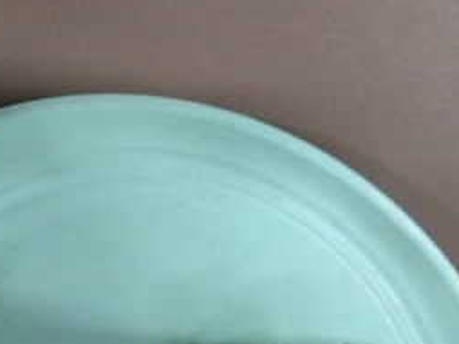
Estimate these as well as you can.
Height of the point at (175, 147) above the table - 1.6 cm
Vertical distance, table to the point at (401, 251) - 2.3 cm
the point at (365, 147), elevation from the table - 0.0 cm
